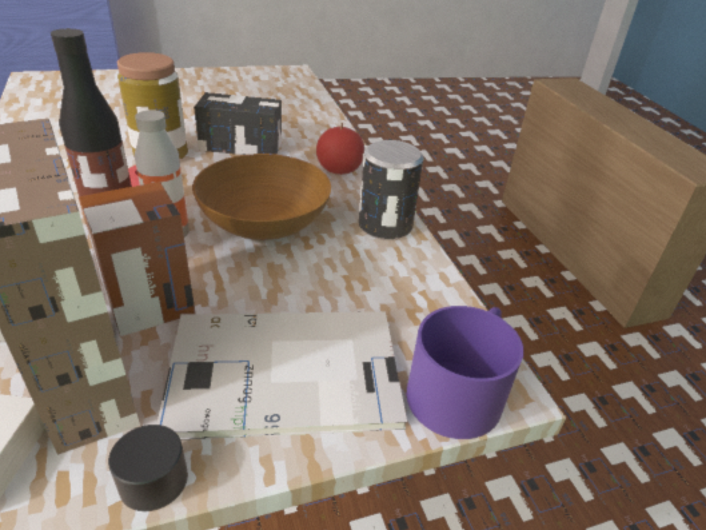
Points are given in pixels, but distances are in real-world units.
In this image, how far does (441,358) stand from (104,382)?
0.993ft

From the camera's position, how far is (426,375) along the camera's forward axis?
0.466 meters

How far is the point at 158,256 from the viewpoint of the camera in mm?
532

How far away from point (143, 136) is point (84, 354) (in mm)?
296

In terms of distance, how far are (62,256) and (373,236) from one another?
16.75 inches

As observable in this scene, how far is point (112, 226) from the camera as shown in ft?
1.627

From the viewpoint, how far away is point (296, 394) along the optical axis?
50.3 centimetres

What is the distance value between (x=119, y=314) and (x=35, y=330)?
0.165 metres

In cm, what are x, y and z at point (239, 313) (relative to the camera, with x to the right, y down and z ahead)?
(-12.1, 5.2, 60.0)

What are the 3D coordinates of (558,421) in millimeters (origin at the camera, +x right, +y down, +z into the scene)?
(195, 148, 514)

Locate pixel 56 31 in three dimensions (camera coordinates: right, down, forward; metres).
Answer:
(-0.296, -0.233, 0.575)

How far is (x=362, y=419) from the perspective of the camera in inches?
19.06

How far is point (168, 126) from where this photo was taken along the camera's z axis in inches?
31.98

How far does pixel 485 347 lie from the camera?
527 millimetres

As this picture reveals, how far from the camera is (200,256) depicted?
2.213 feet

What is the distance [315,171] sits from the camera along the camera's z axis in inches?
29.74
